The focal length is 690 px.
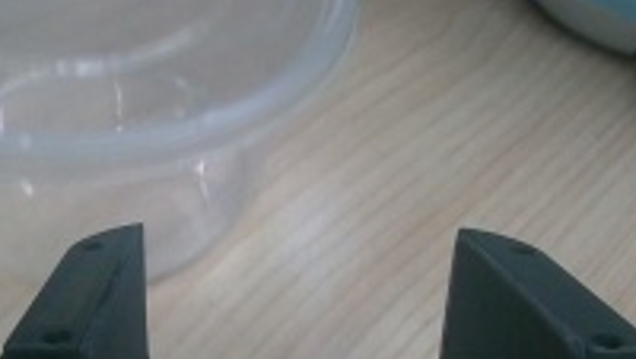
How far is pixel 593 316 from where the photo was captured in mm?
81

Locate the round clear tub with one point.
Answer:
(58, 30)

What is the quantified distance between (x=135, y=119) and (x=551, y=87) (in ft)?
0.461

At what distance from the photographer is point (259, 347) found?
0.539 ft

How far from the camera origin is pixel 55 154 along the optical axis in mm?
112

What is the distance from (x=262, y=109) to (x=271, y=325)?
64mm

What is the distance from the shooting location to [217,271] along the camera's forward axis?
0.177 m

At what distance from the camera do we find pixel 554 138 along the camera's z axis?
233 millimetres

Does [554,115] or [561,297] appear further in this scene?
[554,115]

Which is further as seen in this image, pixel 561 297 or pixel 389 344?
pixel 389 344

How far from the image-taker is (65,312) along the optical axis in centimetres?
7.6

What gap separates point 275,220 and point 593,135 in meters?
0.112

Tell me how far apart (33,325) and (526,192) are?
0.170 meters

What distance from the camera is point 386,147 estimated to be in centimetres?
21.8

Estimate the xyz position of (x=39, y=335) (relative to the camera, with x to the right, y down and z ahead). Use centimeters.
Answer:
(-3.0, 1.7, 7.0)

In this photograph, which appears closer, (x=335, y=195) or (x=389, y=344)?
(x=389, y=344)

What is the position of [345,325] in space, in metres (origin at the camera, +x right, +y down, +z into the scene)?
(0.006, 0.037, 0.173)

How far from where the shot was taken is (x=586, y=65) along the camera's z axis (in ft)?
0.856
